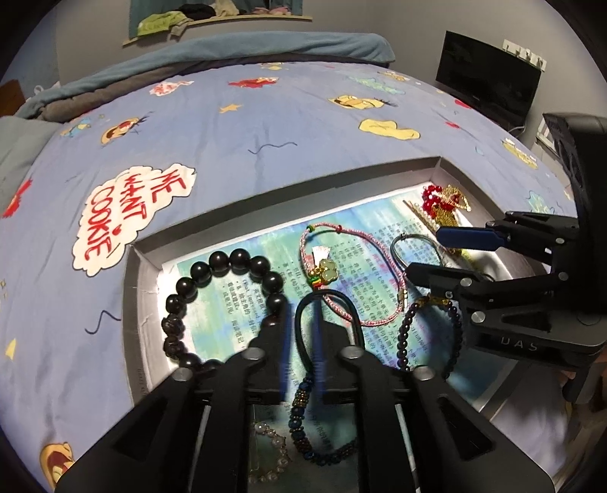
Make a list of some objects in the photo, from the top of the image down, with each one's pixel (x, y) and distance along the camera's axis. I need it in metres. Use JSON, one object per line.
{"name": "red bead jewelry", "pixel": [439, 203], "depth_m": 0.197}
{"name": "dark beaded bracelet", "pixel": [240, 261], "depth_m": 0.151}
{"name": "dark beaded bracelet", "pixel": [403, 361], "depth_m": 0.119}
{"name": "dark beaded bracelet", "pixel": [302, 443], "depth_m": 0.091}
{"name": "black bead bracelet", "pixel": [301, 443], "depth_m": 0.091}

